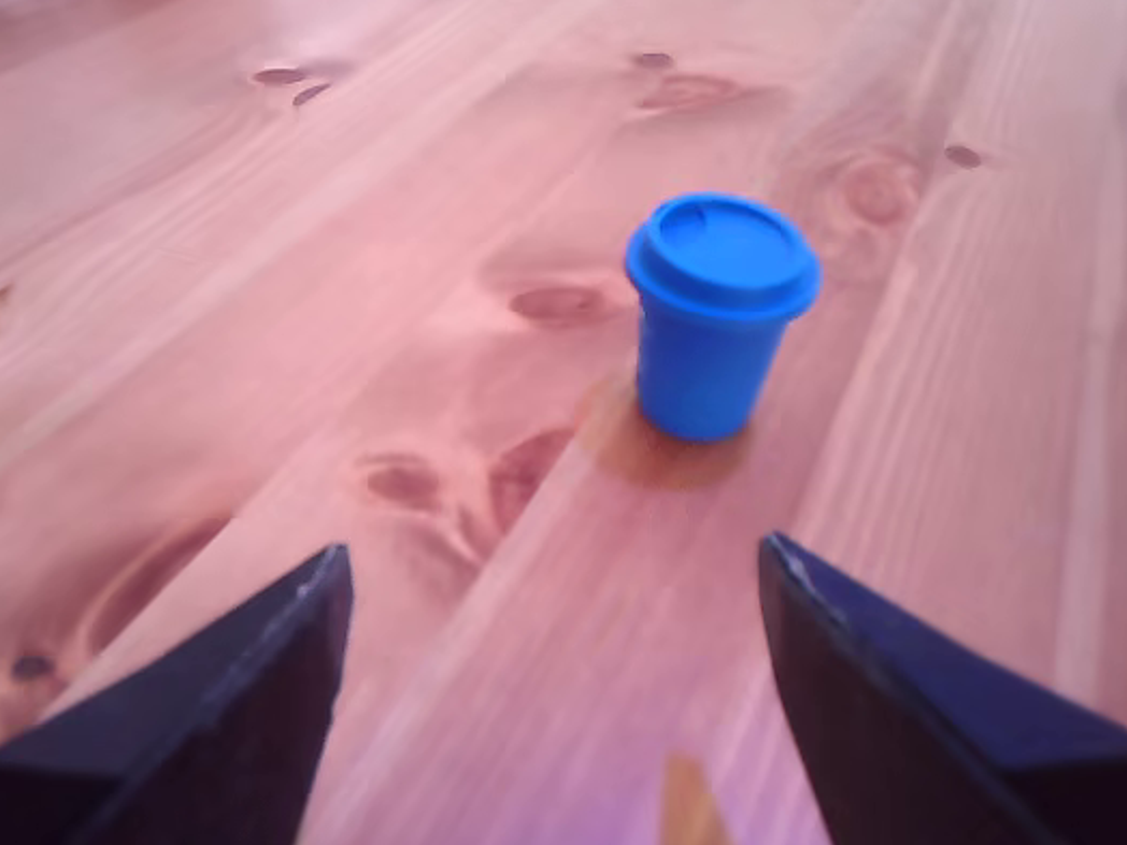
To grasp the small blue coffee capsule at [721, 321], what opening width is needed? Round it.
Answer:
3cm
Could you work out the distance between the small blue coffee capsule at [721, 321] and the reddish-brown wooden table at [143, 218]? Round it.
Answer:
16cm
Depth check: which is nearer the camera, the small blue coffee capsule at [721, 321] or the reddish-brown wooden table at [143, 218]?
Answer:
the small blue coffee capsule
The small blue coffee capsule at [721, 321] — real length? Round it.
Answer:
5cm
